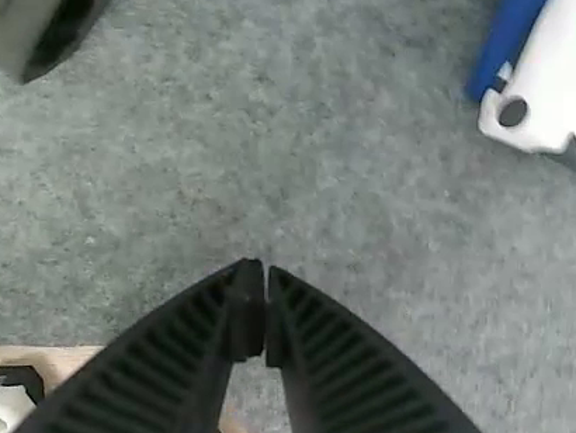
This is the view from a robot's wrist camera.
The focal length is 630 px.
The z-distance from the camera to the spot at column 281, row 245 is 0.248 m.
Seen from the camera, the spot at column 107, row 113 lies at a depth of 0.228 m.
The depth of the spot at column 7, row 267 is 0.242 m.
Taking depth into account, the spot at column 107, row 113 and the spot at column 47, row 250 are 0.057 m apart.
